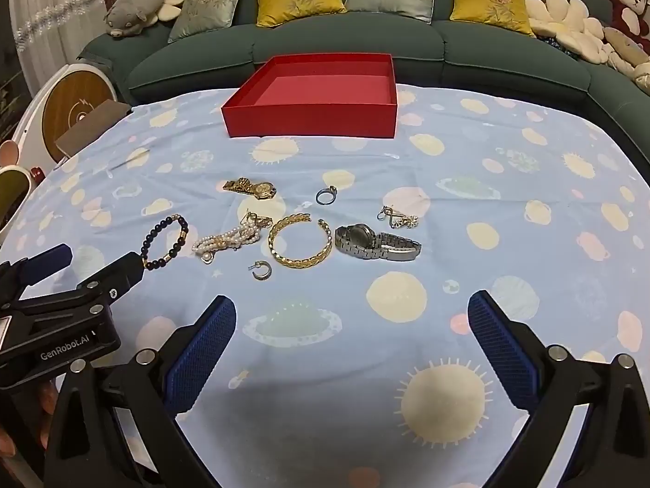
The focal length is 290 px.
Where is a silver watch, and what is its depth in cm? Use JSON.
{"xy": [355, 239], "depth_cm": 24.2}
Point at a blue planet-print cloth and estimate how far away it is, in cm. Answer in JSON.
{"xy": [352, 390], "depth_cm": 16.6}
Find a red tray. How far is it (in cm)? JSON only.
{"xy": [314, 93], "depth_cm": 46.9}
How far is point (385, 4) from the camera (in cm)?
104.7
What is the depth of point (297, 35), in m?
0.899
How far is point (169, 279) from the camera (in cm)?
22.6
